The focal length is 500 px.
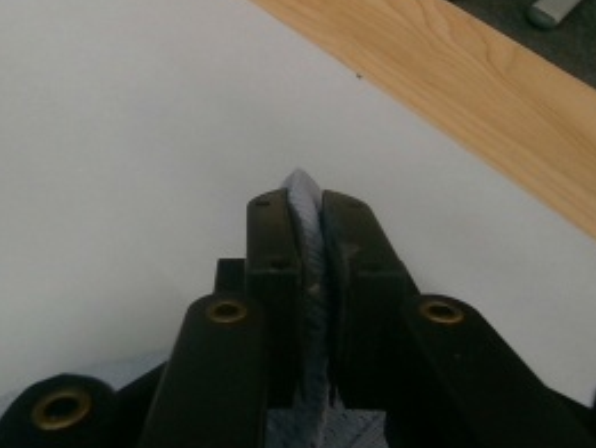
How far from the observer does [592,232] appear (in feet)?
0.781

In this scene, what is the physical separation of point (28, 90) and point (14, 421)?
19.7 centimetres

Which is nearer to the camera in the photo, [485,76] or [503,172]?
[503,172]

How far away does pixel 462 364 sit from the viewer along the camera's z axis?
6.5cm

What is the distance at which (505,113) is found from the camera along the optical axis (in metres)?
0.261

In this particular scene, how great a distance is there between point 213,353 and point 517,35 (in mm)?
1326

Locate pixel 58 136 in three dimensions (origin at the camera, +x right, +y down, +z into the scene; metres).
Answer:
(-0.103, -0.038, 0.203)

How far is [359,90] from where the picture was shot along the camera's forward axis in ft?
0.757

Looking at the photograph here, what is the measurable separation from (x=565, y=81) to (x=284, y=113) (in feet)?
0.527

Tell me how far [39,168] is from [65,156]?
1.1 cm

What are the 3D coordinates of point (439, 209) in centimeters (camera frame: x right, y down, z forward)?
(5.7, -0.6, 20.9)

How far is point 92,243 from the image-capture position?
18.5cm

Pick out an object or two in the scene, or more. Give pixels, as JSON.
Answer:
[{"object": "garment", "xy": [304, 234]}]

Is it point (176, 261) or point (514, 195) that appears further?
point (514, 195)

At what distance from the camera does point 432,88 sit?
0.862ft

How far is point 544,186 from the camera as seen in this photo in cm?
24.6

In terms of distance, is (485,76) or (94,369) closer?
(94,369)

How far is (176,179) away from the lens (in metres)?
0.200
